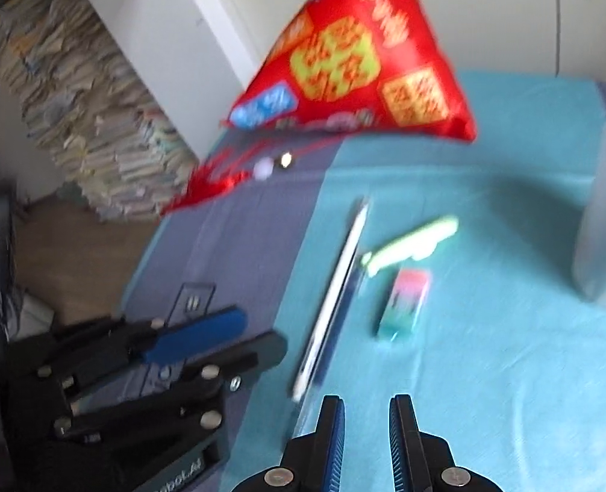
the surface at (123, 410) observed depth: 4.3 in
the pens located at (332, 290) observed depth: 9.4 in
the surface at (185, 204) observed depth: 14.7 in
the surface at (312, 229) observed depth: 11.1 in
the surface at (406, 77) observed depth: 10.0 in
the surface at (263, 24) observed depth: 23.3 in
